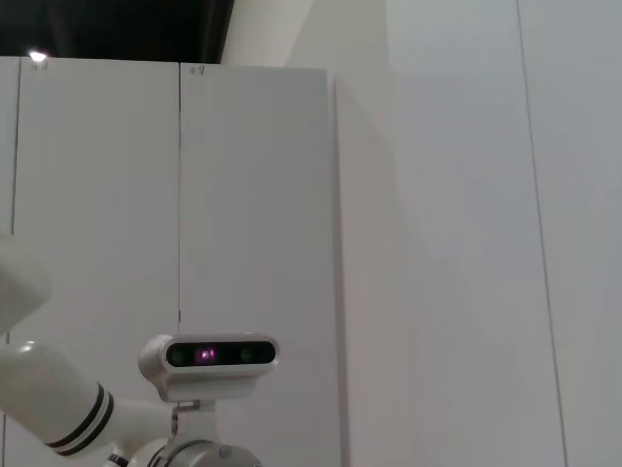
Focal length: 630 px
**Question:** The surface at <407, 243> is how far from the camera?
**Answer:** ~3.2 feet

**Question:** The surface at <566, 374> is how far from the camera?
**Answer:** ~2.1 feet

**Question:** The surface at <36, 48> is how far from the camera?
**Answer:** ~12.3 feet

**Question:** The surface at <292, 207> is how far from the camera?
**Answer:** ~4.4 feet

**Question:** The surface at <306, 214> is how far from the camera?
**Answer:** ~4.4 feet

**Question:** The surface at <0, 176> is how far from the camera?
**Answer:** ~4.3 feet

**Question:** What distance is the surface at <81, 261> from the camera at?
**Answer:** ~4.3 feet

**Question:** Find the distance between the surface at <306, 214> and the surface at <81, 261>.
**Answer:** ~1.5 feet

